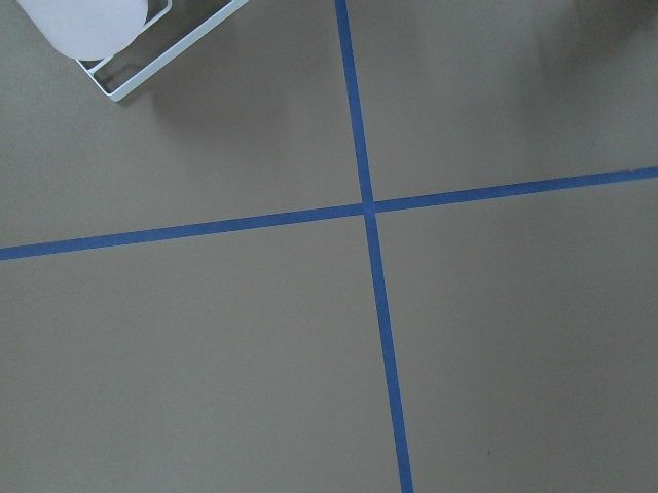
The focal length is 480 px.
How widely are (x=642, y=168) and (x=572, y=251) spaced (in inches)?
3.83

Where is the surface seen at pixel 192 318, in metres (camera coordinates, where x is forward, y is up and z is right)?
(0.406, -0.059, -0.116)

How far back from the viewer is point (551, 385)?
0.409 m

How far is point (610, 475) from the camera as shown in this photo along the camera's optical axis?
1.333 ft

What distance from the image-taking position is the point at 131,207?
410 mm

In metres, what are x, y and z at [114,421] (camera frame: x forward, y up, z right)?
(0.401, -0.145, -0.180)

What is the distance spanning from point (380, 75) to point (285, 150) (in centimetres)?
10.7

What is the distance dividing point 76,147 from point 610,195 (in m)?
0.466

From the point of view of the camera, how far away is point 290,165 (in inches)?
16.33

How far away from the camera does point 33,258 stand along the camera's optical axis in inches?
16.01

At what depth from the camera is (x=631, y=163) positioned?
1.379 ft

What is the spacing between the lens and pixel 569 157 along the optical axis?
420mm

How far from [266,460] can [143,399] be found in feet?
0.381

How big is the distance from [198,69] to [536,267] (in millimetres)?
340

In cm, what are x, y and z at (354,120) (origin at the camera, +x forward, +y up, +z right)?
(41.8, 11.3, 2.2)

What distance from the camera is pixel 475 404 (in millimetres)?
407

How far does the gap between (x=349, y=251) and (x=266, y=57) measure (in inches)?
7.29

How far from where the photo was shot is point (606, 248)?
41.6 centimetres
